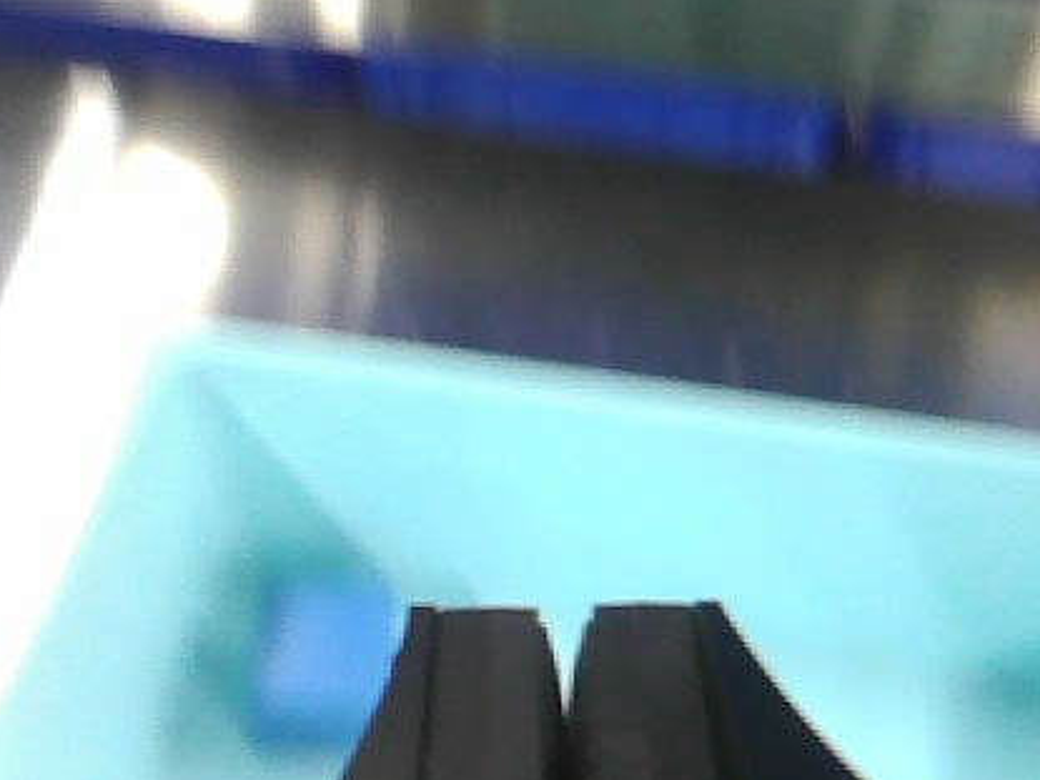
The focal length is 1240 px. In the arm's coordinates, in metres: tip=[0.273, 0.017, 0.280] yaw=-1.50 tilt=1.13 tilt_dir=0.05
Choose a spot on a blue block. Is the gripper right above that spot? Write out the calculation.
Blue block: at (317, 660)
Spot straight below the gripper: (563, 660)
Error right in the image ≈ -0.052 m
Error up in the image ≈ 0.103 m
Image right, in the arm's axes = (cos(yaw), sin(yaw)) = (cos(-1.50), sin(-1.50)) = (0.071, -0.997)
Image up, in the arm's axes = (-sin(yaw), cos(yaw)) = (0.997, 0.071)
Move = error right · image right + error up · image up = -0.052 · (0.071, -0.997) + 0.103 · (0.997, 0.071) = (0.099, 0.059) m
New position = tip + move = (0.273, 0.017) + (0.099, 0.059) = (0.372, 0.076) m
Distance to move = √(0.099² + 0.059²) = 0.115 m
Lined up (within 0.02 m)? 0.115 ≥ 0.02, so no
